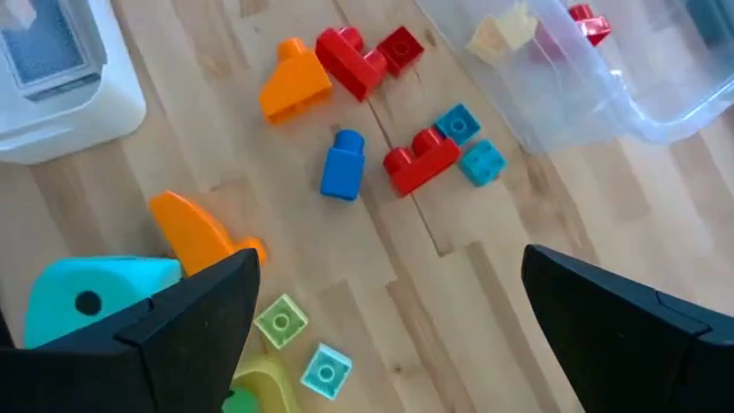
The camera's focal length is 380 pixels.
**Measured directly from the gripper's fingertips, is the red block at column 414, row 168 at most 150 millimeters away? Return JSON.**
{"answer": false}

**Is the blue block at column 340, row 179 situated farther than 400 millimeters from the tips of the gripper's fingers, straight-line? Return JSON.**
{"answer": false}

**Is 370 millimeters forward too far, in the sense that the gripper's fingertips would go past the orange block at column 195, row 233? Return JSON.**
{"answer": true}

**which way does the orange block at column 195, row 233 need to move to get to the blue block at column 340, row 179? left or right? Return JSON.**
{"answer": "right"}

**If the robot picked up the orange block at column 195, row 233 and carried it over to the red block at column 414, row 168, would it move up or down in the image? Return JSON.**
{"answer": "up"}

